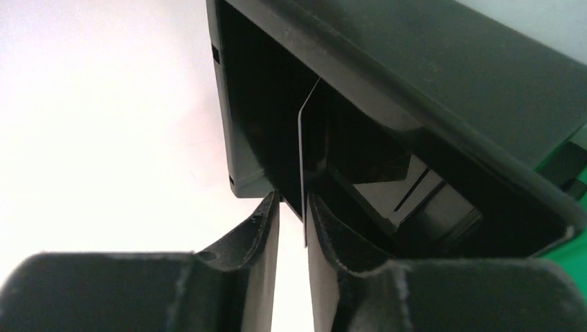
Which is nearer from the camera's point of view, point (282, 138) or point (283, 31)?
point (283, 31)

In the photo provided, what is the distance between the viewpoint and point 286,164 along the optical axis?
8.05 inches

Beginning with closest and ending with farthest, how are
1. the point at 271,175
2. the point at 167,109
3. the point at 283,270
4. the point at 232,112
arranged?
the point at 232,112, the point at 271,175, the point at 167,109, the point at 283,270

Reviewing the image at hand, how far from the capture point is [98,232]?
0.22 metres

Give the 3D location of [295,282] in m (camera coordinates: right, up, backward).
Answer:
(0.000, -0.128, -0.329)

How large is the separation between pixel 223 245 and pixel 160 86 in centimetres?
18.8

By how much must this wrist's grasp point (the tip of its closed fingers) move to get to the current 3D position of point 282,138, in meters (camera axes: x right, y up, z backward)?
(-0.007, 0.034, -0.031)

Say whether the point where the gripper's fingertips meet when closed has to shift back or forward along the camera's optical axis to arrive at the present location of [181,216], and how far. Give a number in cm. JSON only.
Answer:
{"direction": "forward", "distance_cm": 10.2}

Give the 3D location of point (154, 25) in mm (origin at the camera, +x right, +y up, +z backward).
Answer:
(-106, 105, -222)

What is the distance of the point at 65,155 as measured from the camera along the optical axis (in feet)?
0.67

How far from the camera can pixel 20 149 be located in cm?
19.1

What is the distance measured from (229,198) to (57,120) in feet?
0.45

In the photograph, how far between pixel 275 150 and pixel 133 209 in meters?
0.13

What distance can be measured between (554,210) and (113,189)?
25.0 cm

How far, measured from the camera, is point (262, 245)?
8.3 centimetres

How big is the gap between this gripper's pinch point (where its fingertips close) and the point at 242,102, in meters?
0.05

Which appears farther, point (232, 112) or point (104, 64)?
point (104, 64)

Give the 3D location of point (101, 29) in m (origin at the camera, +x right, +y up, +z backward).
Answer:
(-0.135, 0.095, -0.205)

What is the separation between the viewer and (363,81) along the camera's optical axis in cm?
6.5

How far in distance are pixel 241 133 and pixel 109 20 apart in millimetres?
142

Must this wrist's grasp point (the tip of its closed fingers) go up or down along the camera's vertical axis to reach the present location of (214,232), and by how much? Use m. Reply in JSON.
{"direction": "down", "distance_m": 0.043}

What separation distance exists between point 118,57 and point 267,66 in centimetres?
14.3

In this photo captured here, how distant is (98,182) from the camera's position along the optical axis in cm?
21.6

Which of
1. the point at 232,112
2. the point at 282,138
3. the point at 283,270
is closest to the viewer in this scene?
the point at 232,112

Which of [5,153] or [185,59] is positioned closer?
[5,153]

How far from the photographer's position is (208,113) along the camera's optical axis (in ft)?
0.83

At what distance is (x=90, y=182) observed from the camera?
21.3 centimetres
